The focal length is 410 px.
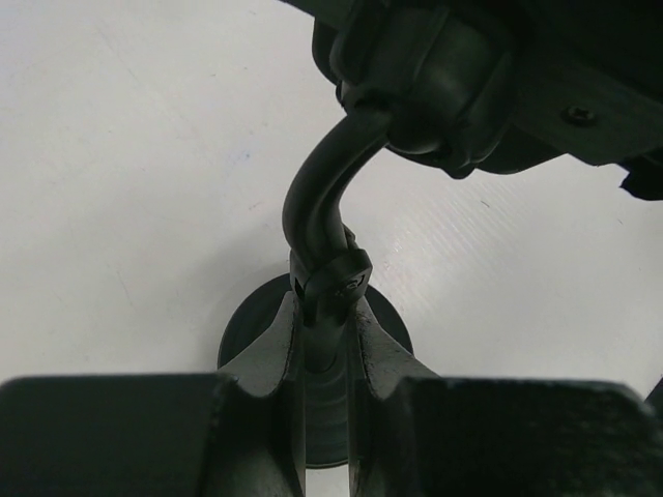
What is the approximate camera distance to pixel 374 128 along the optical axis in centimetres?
8.4

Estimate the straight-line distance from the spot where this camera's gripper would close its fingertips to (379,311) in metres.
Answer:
0.100

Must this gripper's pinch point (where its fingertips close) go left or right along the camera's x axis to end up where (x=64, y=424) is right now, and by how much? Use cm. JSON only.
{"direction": "left", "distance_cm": 2.0}

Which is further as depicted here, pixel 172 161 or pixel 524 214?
pixel 524 214

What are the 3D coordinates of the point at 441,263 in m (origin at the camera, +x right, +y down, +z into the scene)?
(0.073, 0.006, 0.274)

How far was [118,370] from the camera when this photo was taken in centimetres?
23.1

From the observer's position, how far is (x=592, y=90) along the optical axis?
0.074 m

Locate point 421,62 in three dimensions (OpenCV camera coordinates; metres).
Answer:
(0.016, -0.036, 0.076)

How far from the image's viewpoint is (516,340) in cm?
26.6

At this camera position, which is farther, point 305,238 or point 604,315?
point 604,315

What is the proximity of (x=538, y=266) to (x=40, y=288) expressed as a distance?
32.0 centimetres

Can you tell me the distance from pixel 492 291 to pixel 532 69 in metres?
0.217

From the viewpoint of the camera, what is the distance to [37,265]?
241 mm

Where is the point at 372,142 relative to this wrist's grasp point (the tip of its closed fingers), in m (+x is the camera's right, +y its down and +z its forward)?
(0.010, -0.041, -0.064)

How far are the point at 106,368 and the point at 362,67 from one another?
22.7 centimetres

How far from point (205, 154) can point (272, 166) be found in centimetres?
4.6

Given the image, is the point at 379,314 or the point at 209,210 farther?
the point at 209,210

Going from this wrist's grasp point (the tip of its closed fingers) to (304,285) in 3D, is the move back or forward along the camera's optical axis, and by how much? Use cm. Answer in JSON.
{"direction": "back", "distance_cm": 3.7}

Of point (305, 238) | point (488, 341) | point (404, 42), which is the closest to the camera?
point (404, 42)

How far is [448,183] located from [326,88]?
0.372 ft

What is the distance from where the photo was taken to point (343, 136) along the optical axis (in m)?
0.087

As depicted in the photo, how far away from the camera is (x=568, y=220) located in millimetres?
296

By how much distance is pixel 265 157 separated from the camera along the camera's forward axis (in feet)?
0.915

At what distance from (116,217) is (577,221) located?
32.0 cm

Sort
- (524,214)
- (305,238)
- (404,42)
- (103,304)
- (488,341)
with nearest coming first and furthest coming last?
1. (404,42)
2. (305,238)
3. (103,304)
4. (488,341)
5. (524,214)

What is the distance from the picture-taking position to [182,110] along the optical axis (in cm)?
28.1

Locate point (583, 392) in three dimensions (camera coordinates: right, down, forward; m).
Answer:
(0.021, 0.011, 0.033)
